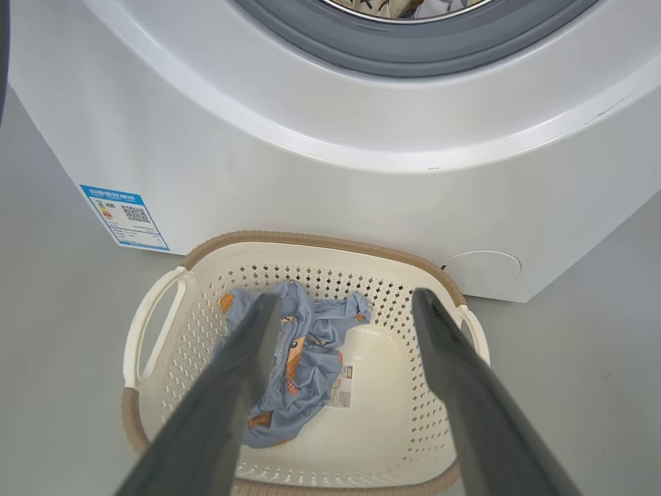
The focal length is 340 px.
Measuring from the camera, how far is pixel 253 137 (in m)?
0.28

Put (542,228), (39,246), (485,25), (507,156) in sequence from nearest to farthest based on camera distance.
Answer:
1. (485,25)
2. (507,156)
3. (542,228)
4. (39,246)

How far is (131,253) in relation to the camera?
463 mm

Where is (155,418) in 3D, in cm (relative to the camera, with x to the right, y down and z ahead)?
(-13.2, 12.9, 26.6)

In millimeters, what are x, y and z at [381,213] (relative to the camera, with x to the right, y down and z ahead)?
(52, -35, 339)

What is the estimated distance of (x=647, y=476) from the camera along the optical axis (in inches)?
13.83

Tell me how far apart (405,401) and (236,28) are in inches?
15.19

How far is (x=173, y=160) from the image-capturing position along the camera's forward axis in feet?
1.01

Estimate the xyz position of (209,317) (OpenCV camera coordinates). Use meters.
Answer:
(-0.123, 0.071, 0.359)

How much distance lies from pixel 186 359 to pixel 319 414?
0.493 ft

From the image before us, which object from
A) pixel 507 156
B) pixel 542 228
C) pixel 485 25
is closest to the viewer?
pixel 485 25

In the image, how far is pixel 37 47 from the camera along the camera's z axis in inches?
9.27

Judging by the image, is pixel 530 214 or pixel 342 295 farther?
pixel 342 295

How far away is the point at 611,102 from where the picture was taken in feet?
0.73

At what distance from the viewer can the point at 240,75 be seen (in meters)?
0.25

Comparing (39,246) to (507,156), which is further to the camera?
(39,246)

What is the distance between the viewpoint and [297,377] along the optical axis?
1.142ft

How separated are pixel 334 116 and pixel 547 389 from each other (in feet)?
1.36

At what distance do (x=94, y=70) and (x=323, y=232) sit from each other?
23.3 cm

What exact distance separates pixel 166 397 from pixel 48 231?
0.34 meters

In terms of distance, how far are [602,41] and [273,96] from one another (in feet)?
0.77

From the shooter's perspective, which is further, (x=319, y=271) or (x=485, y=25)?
(x=319, y=271)

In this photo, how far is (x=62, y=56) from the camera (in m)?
0.24
